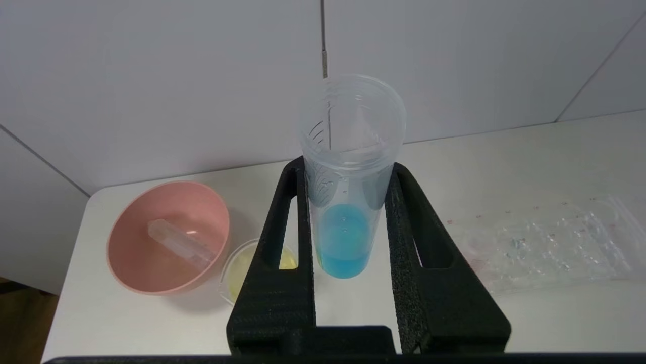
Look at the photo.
Query: What's the depth of the point at (604, 243) in this frame (mm)?
Result: 442 mm
Query: The point at (254, 212) nearer to the lens than the point at (173, 99)? True or false?
Result: False
Query: Estimate how far from the lens the point at (25, 187) is. In mm, please.
Result: 469 mm
Query: How far does the camera sit from the point at (215, 145) (mm)?
Result: 476 mm
